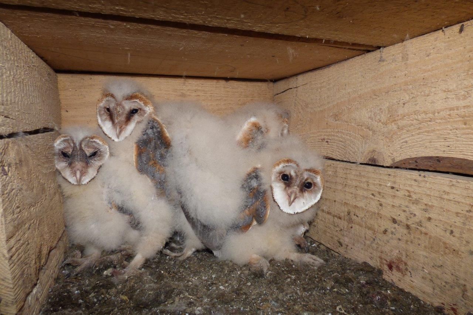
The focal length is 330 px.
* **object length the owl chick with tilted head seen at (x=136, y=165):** 280 mm
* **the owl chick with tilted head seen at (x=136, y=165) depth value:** 508 mm
